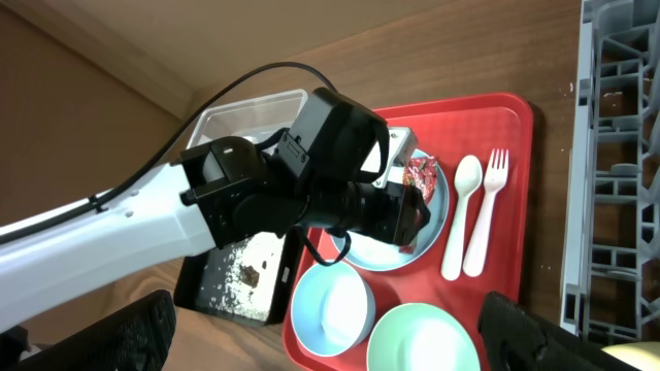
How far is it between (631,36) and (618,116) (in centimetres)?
11.0

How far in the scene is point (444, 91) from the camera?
1.676 ft

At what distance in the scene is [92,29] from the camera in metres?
0.866

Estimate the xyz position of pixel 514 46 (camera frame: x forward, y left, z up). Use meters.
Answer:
(0.471, -0.267, 0.196)

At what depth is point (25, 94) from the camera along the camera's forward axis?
778mm

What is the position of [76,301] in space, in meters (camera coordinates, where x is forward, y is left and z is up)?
(0.828, 0.625, -0.292)

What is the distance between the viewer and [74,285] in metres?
0.230

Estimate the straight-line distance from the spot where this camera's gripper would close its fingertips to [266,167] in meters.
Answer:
0.186

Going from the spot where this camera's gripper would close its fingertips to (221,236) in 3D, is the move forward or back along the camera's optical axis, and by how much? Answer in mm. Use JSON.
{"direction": "forward", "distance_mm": 159}

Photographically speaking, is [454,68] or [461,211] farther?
[454,68]

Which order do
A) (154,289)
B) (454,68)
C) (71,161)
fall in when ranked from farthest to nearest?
(71,161) > (154,289) > (454,68)

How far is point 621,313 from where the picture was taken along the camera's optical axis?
299mm

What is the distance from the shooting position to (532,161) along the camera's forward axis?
15.67 inches

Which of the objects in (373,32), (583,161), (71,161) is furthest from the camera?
(71,161)

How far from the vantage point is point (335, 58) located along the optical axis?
0.705 metres

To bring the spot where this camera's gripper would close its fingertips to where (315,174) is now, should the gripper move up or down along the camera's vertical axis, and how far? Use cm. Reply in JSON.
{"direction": "up", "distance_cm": 4.3}

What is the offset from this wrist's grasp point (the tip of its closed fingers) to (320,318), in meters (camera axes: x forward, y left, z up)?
(0.377, 0.009, -0.155)

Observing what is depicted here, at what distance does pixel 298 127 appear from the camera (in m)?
0.275

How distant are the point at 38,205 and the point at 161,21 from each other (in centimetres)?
52.4

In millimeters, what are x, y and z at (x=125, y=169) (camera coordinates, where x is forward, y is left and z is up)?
(922, 559, 43)

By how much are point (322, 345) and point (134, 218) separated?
300mm

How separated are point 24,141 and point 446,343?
96.7 centimetres

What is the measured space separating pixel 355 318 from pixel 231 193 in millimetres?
287

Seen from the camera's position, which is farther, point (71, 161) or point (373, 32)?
point (71, 161)

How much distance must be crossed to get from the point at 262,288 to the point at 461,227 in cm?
33.8

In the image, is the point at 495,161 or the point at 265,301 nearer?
the point at 495,161

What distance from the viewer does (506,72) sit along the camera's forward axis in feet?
1.520
